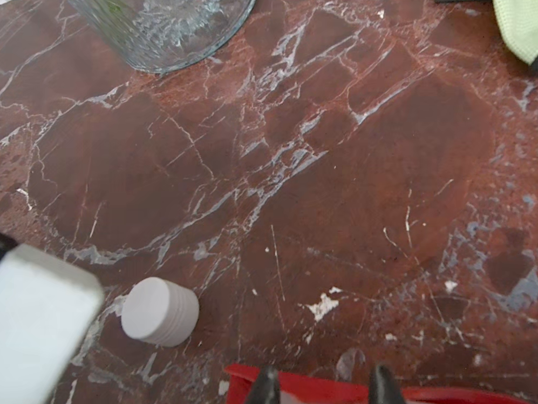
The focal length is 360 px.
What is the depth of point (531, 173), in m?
0.155
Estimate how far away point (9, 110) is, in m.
0.304
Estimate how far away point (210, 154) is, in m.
0.214
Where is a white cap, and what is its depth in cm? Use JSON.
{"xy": [162, 308], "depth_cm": 15.0}
